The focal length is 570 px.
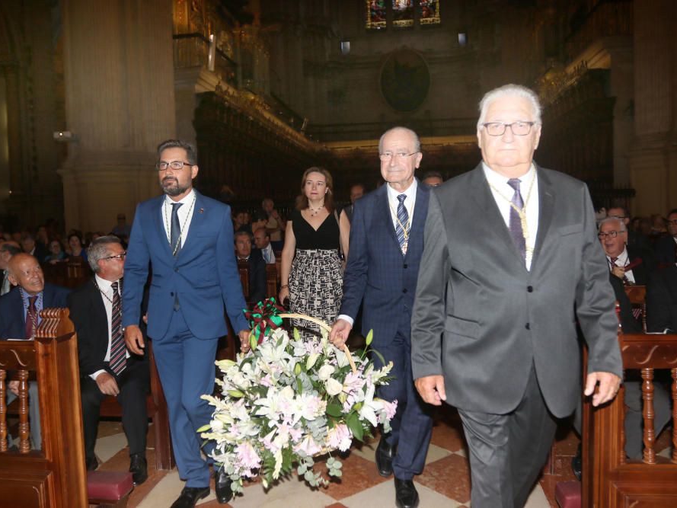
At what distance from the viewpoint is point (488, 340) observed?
2018mm

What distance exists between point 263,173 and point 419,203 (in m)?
16.2

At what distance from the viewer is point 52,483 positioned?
2329mm

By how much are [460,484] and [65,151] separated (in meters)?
19.5

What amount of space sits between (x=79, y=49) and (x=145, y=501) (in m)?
10.5

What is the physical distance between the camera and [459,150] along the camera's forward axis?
2661 cm

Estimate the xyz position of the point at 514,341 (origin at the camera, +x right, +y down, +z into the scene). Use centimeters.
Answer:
(61, 31, 200)

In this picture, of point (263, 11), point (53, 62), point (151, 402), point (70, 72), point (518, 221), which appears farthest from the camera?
point (263, 11)

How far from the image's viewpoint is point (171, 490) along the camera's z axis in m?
3.41

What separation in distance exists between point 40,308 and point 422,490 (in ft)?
8.95

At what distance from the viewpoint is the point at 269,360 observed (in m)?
2.56

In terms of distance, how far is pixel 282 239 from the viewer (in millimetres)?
9765

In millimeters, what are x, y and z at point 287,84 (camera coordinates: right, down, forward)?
(-2550, -8471, 28379)

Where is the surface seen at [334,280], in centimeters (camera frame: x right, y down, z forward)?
(-3, 20, 427)

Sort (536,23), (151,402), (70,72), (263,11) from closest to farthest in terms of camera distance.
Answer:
(151,402) → (70,72) → (536,23) → (263,11)

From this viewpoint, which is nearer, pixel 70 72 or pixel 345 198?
pixel 70 72

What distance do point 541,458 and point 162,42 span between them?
477 inches

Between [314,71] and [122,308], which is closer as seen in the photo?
[122,308]

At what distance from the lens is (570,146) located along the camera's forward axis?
670 inches

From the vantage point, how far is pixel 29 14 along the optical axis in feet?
60.5

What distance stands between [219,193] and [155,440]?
10.5 metres

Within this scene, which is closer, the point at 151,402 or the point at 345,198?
the point at 151,402

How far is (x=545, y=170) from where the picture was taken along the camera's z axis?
2187 millimetres
